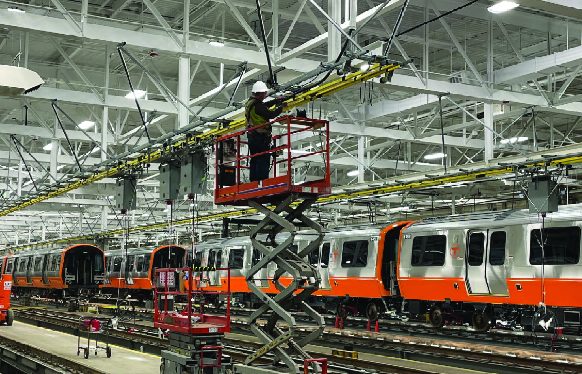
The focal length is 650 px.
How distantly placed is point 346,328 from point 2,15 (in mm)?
12959

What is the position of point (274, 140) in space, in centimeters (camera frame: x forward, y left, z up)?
(1029, 26, 74)

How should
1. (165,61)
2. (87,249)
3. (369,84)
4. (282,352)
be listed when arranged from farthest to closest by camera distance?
1. (87,249)
2. (165,61)
3. (369,84)
4. (282,352)

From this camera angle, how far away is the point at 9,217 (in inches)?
1676

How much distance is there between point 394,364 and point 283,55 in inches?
267

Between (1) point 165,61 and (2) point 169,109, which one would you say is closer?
(2) point 169,109

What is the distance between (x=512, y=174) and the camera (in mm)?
17594

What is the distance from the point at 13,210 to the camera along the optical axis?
1132 inches

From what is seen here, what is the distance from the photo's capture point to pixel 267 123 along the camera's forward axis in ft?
30.8

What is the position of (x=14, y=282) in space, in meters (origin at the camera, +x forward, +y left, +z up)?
(40.03, 16.96, -5.89)

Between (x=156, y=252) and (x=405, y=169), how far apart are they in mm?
13152

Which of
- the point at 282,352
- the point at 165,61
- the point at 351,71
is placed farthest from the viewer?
the point at 165,61

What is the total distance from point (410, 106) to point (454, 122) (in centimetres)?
973

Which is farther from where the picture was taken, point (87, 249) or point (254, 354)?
point (87, 249)

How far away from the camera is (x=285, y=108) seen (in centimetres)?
1109

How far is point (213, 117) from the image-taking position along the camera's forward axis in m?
14.7

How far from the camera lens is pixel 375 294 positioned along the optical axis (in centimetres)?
1847

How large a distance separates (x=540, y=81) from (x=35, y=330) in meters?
18.3

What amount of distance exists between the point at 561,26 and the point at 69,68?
52.0 feet

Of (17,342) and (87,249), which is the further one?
(87,249)

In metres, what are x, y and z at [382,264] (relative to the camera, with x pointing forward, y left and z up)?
(18.47, -2.58, -2.19)

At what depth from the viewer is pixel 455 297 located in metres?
16.2

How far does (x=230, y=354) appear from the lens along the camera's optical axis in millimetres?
14273
